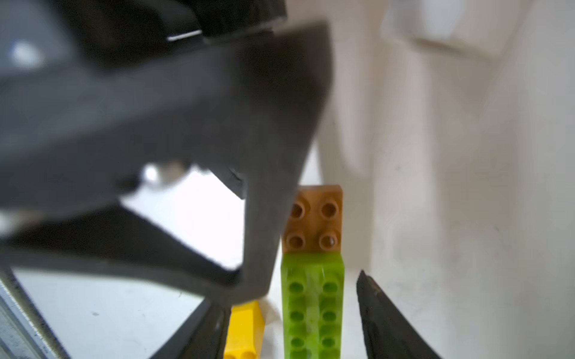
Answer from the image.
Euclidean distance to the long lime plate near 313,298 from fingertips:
0.5 inches
